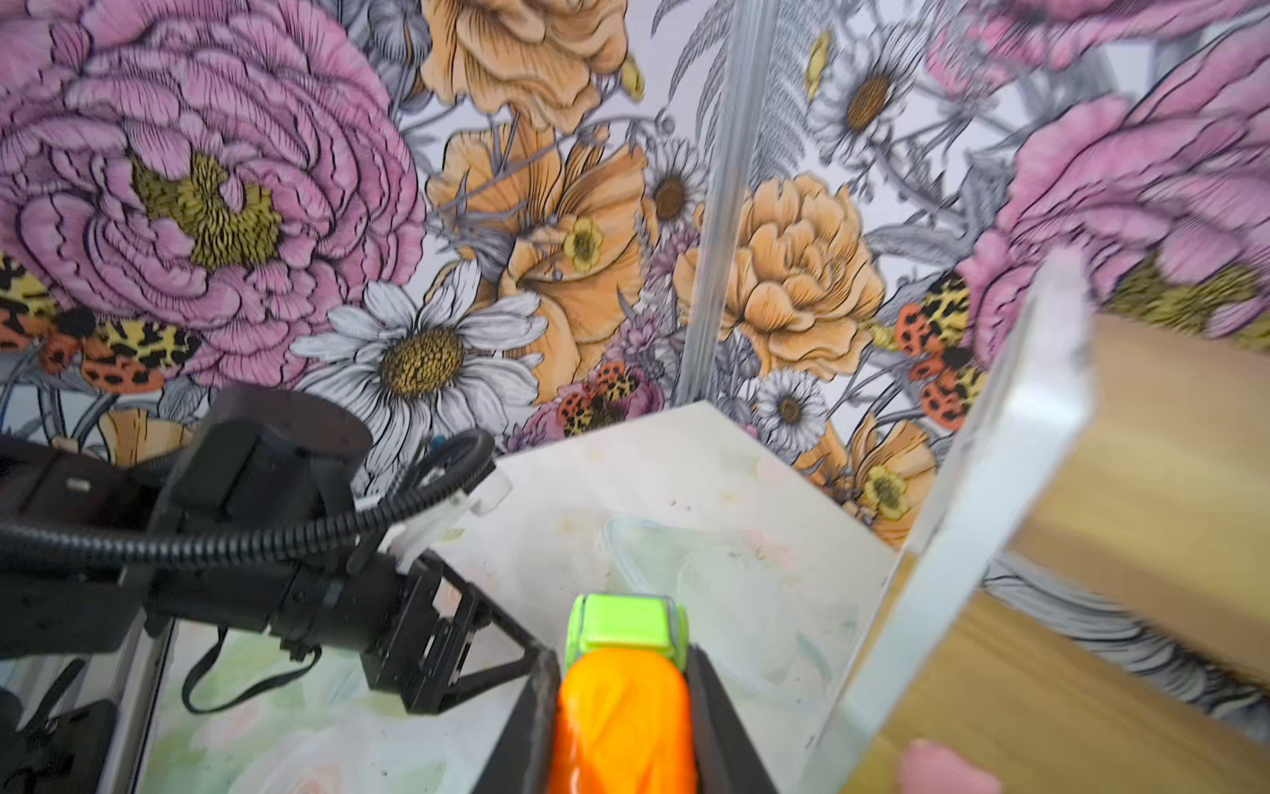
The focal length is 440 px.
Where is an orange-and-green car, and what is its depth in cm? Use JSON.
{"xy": [622, 618], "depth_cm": 8.9}
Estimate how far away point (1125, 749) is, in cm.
22.4
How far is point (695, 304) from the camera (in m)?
0.744
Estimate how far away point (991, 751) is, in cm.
21.9
